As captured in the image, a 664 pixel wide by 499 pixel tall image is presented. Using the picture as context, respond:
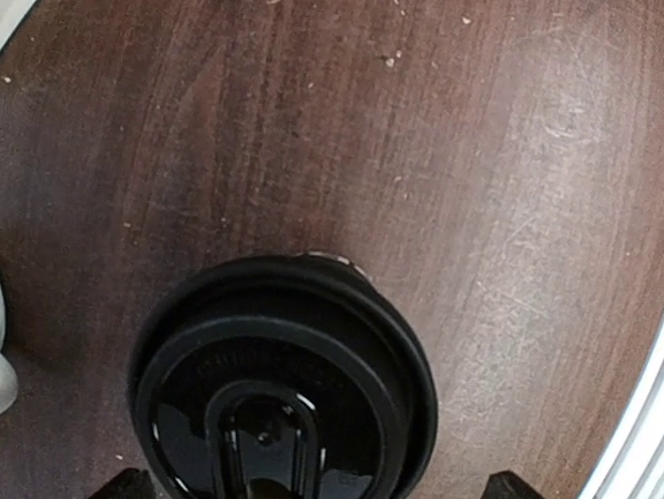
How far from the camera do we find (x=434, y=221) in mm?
212

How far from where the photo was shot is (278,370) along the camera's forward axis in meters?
0.10

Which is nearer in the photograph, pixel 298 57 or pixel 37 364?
pixel 298 57

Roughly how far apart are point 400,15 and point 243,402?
18.6 cm

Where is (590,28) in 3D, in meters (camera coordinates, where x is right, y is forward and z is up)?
(0.133, 0.189, 0.114)

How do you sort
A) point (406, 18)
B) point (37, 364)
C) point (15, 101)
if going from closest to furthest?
point (406, 18) < point (15, 101) < point (37, 364)

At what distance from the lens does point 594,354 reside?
0.21 m

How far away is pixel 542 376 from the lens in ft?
0.71

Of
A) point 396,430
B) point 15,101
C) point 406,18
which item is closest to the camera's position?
point 396,430

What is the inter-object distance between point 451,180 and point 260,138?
0.307 ft

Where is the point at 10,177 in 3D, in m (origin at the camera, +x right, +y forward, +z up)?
(-0.197, 0.228, 0.046)

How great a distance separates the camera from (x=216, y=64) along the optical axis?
20.9 centimetres

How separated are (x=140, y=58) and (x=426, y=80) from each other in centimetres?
14.7

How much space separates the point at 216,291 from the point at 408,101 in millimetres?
141

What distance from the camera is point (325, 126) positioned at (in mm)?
210

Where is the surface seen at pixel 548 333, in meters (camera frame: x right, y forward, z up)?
(0.113, 0.214, -0.043)

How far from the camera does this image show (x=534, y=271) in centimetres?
21.0

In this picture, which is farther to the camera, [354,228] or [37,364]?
[37,364]

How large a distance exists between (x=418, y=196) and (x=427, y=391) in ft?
0.39

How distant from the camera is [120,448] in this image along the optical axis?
249mm

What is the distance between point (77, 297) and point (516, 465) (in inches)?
10.76

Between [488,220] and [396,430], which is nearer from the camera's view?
[396,430]

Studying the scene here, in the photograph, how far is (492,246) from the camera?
211 mm
